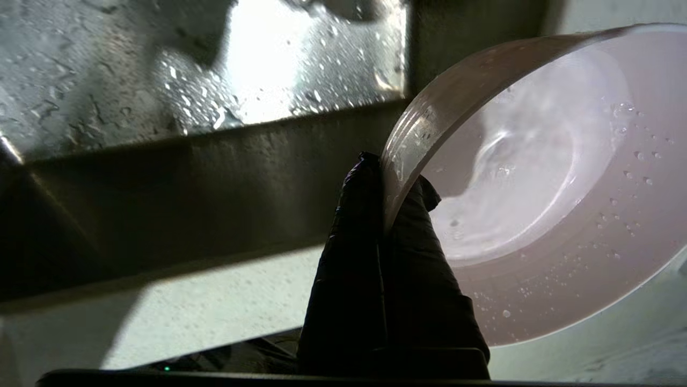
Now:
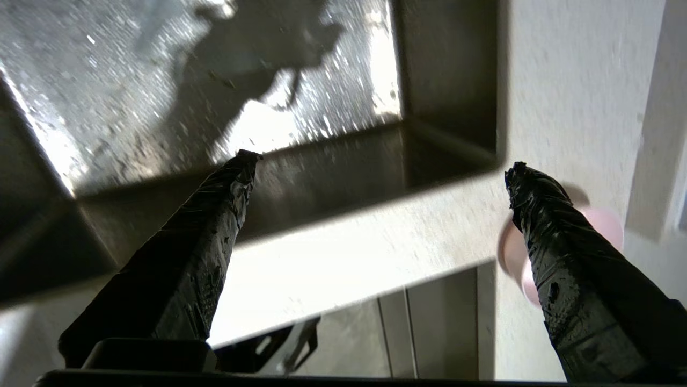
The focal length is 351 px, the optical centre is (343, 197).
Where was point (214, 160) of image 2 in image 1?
[185, 131]
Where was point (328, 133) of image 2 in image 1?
[318, 109]
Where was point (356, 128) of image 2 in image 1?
[351, 104]
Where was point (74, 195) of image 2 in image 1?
[22, 161]
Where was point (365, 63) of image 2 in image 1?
[369, 31]
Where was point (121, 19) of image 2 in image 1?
out of view
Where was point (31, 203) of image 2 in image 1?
out of view
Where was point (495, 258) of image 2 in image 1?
hidden
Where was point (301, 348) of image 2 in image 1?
hidden
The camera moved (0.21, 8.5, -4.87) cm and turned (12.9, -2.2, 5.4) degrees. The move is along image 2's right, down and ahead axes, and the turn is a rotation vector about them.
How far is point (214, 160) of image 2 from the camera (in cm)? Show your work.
Match in image 1: (185, 131)
Lens distortion: small
With the camera's turn undone = (185, 131) rotated by (-12.9, 2.2, -5.4) degrees = (201, 225)
Shift in y = 225 - 160 = 65 px
Pixels from centre = 225 - 197 = 28 px
Depth = (focal length * move down - pixels from centre * move ahead) / shift = (351 * 8.5 - 28 * (-4.87)) / 65 = (2983.5 - (-136.36)) / 65 = 3119.86 / 65 = 48.0 cm
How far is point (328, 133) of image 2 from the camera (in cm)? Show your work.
Match in image 1: (318, 109)
Lens distortion: small
With the camera's turn undone = (318, 109) rotated by (-12.9, 2.2, -5.4) degrees = (328, 192)
Shift in y = 192 - 133 = 59 px
Pixels from centre = 192 - 197 = -5 px
Depth = (focal length * move down - pixels from centre * move ahead) / shift = (351 * 8.5 - (-5) * (-4.87)) / 59 = (2983.5 - 24.35) / 59 = 2959.15 / 59 = 50.2 cm
